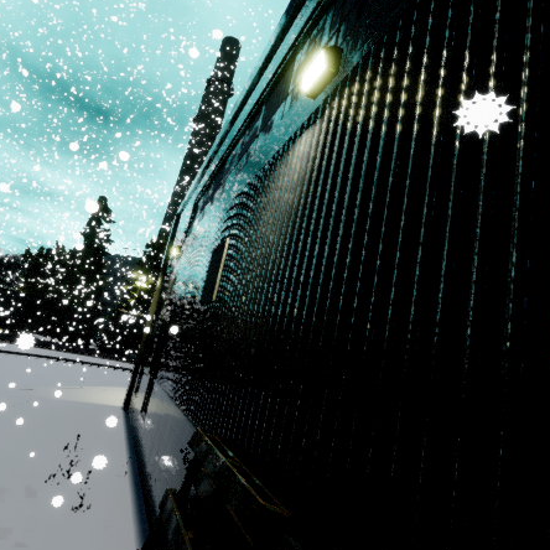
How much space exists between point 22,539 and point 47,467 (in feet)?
8.89

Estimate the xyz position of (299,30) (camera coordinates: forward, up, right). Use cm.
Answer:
(557, 347, 34)

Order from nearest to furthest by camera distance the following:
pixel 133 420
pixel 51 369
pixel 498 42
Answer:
pixel 498 42
pixel 133 420
pixel 51 369

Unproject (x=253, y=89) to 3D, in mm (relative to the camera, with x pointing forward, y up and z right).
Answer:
(7716, 3647, -432)

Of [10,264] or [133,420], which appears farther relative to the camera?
[10,264]

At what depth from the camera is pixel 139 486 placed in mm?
7405

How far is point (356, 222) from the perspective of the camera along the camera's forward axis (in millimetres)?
2605

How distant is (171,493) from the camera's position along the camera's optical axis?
3.75m

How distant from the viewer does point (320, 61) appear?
366cm

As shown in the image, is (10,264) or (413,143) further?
(10,264)

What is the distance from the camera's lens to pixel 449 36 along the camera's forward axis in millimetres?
2207

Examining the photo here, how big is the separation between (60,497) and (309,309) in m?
4.36

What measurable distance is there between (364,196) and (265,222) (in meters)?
2.06

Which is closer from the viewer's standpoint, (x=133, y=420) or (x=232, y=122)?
(x=232, y=122)

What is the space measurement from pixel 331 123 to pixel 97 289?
55.4m

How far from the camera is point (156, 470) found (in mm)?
6471

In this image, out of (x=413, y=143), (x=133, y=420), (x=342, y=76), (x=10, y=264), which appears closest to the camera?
(x=413, y=143)

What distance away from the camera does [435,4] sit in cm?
243

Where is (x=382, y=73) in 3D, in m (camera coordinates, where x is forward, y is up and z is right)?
(2.83, 1.44, 0.76)

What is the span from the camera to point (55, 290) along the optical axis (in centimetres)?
5267

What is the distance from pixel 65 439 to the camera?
9.22 m

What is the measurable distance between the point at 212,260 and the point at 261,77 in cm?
356

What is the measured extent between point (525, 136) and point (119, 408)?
1546cm
